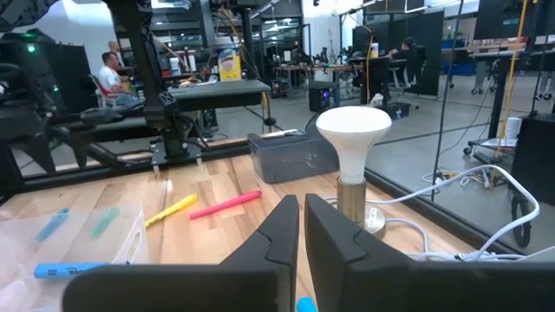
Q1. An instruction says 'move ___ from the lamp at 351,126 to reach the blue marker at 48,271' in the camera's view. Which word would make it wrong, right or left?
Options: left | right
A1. right

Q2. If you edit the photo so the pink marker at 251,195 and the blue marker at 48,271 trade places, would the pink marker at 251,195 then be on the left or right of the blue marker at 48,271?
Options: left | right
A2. left

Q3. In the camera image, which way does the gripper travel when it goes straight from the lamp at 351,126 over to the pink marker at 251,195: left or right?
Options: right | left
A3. left

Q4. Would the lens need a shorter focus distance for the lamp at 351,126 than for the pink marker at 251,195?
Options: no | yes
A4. yes

